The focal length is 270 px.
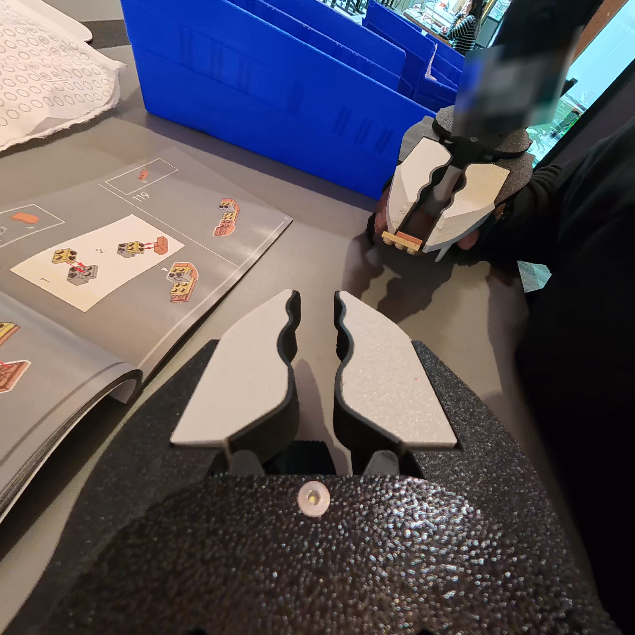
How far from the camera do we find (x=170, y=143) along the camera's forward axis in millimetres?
247

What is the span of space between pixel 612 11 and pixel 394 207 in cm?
171.5

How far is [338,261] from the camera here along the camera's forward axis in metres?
0.248

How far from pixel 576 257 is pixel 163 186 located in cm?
38.1

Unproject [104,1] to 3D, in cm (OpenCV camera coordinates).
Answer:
(-27.4, -40.7, 34.2)

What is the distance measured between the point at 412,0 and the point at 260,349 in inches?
254.21

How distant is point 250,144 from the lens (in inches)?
11.05

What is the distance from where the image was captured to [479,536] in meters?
0.045

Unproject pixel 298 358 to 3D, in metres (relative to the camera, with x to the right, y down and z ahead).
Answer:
(-0.013, 0.028, 0.181)

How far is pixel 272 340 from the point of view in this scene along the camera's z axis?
0.305ft

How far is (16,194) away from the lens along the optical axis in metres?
0.167

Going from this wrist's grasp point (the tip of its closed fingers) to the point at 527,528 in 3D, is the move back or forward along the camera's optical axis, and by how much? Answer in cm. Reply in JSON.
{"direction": "back", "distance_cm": 9.4}

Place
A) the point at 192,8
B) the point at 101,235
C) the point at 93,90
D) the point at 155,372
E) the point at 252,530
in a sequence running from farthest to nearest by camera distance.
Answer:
the point at 93,90, the point at 192,8, the point at 101,235, the point at 155,372, the point at 252,530

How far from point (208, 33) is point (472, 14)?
180.50 inches

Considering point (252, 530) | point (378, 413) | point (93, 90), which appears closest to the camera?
point (252, 530)

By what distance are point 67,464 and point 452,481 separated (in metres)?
0.150

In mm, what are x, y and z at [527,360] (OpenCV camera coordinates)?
(211, 43, 267)

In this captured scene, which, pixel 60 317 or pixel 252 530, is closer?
pixel 252 530

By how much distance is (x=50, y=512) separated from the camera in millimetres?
105

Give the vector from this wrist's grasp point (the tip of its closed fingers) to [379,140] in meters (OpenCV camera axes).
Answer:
(0.064, -0.168, 0.127)

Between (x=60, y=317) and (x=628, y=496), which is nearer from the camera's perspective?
(x=60, y=317)

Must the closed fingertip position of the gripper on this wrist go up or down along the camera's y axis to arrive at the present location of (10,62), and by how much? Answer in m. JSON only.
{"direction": "up", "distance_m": 0.176}

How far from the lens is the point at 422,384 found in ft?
0.253

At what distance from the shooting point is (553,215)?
31.3cm

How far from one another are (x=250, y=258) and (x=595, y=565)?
0.324 meters

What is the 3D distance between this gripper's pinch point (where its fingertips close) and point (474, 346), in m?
0.193

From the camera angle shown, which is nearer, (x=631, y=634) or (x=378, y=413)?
(x=378, y=413)
